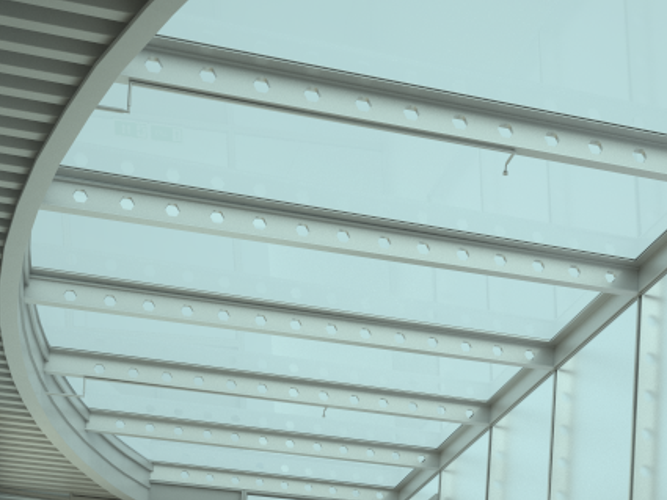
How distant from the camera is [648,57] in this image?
8359mm

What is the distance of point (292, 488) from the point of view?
16544 millimetres

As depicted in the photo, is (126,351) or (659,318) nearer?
(659,318)

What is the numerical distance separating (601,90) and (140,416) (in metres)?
7.45

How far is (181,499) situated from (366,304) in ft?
18.0

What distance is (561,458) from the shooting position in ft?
38.1

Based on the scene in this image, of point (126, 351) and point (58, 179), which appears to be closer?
point (58, 179)

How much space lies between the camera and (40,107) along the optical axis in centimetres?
826

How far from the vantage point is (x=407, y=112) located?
901 centimetres

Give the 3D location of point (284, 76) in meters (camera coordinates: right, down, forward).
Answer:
(-0.26, -0.93, 8.67)

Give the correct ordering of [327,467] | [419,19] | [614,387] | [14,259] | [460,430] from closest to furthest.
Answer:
[419,19], [14,259], [614,387], [460,430], [327,467]

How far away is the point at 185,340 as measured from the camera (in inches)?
497

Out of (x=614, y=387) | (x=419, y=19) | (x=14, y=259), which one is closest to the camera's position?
(x=419, y=19)

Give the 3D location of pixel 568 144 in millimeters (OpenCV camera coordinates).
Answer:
(1469, -631, 8992)

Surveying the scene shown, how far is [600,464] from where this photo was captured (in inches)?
422

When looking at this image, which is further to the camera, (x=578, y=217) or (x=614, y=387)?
(x=614, y=387)

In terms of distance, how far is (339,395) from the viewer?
1349cm

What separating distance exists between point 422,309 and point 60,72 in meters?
4.61

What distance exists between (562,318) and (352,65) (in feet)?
13.1

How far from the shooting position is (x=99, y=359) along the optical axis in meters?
13.1

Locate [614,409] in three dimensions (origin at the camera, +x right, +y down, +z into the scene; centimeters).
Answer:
(220, 116, 1070)

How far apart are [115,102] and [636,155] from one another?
3.28 m

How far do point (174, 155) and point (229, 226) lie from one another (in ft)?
2.27
